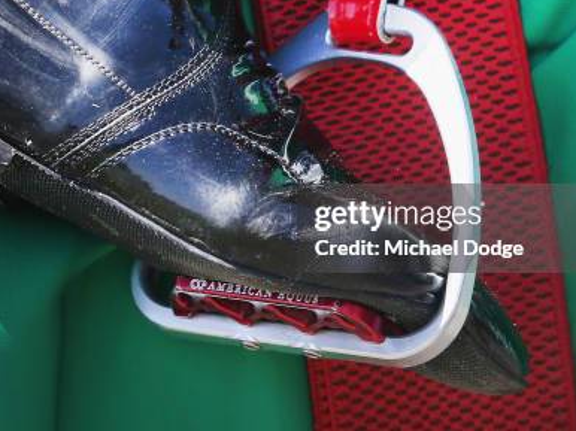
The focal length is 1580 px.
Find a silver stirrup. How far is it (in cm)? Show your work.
Location: (463, 181)
Edge pixels: (305, 354), (439, 32)
Apparent span = √((439 − 305)² + (354 − 32)²) = 349 px
Actual span ≈ 12.4 cm
Depth = focal length × actual span ÷ apparent span = 1580 × 12.4 ÷ 349 = 56.1 cm
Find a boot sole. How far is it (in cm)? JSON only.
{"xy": [12, 170], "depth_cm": 54.6}
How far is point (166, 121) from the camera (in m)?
0.543
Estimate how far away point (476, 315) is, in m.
0.564
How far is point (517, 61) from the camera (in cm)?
59.8
